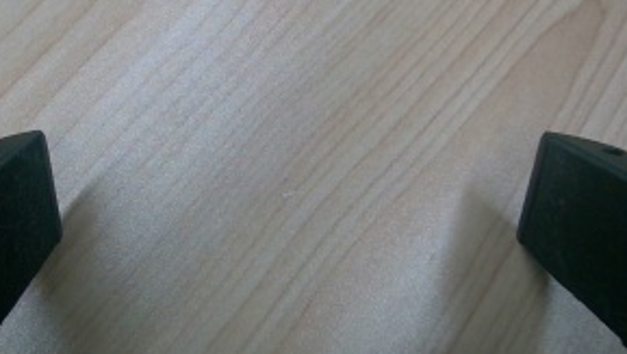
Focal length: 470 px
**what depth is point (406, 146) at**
4.2 in

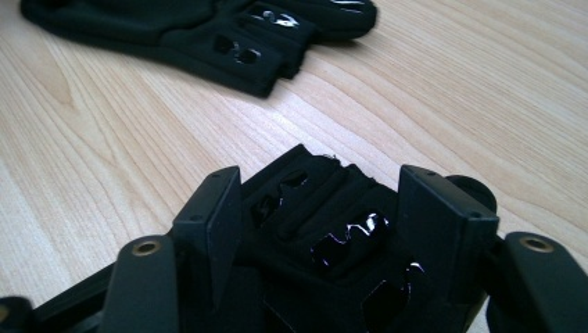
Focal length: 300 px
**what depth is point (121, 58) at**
7.2 in

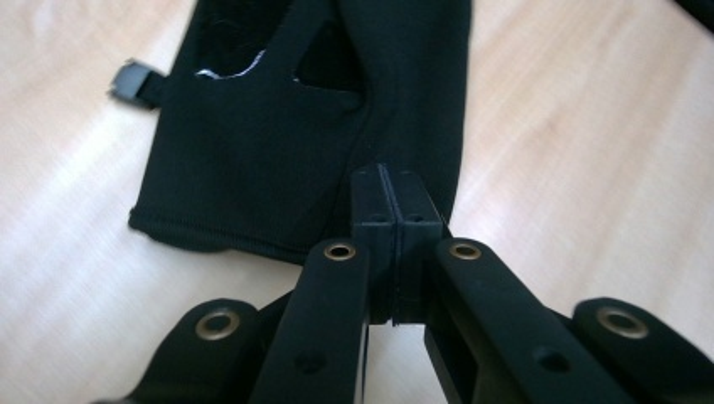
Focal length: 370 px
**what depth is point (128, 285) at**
4.0 in

